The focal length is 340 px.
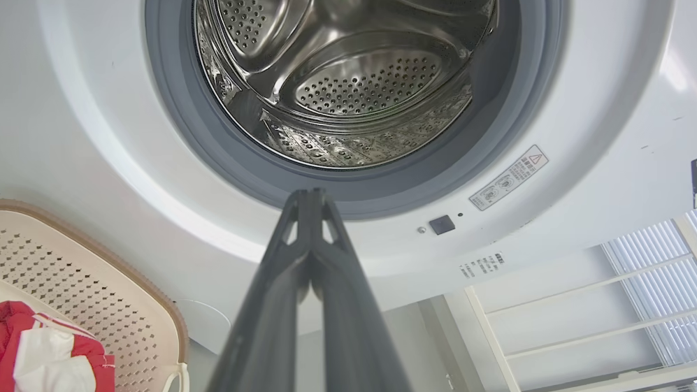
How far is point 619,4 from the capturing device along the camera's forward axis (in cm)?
25.5

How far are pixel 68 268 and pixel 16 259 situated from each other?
59 mm

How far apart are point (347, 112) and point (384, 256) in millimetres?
400

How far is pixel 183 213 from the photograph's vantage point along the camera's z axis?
0.389 metres

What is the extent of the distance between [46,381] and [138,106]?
0.974 ft

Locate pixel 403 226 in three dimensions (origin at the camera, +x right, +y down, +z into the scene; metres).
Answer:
(0.063, 0.035, 0.408)

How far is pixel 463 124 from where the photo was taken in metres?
0.367

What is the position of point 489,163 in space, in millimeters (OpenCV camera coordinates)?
(137, -32, 349)

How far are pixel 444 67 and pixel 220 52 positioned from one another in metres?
0.438

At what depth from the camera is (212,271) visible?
43.8 cm

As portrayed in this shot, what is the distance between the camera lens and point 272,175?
0.388 m

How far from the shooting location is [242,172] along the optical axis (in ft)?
1.189

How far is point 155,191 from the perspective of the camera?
369 mm

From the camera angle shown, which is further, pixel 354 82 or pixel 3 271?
pixel 354 82

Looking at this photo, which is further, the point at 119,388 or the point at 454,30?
the point at 454,30

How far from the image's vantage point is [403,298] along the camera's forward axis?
45.9 centimetres

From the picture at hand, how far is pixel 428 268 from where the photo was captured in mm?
418

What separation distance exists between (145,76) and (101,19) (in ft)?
0.183

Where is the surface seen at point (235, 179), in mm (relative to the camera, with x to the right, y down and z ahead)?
(-124, -17, 368)

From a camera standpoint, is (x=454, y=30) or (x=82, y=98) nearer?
(x=82, y=98)

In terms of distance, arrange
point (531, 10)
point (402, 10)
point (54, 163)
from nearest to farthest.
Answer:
point (531, 10)
point (54, 163)
point (402, 10)

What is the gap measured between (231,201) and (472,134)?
269mm

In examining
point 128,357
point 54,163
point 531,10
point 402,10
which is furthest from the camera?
point 402,10
